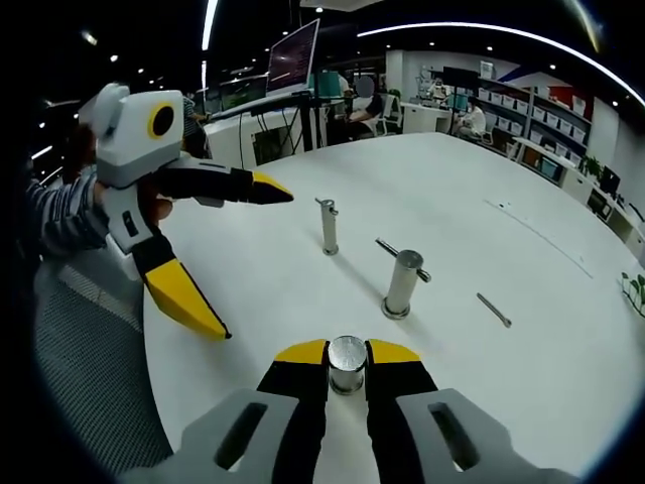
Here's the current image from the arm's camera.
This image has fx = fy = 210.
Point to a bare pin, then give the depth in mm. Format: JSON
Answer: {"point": [348, 365], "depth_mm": 92}
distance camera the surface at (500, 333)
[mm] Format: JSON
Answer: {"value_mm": 147}
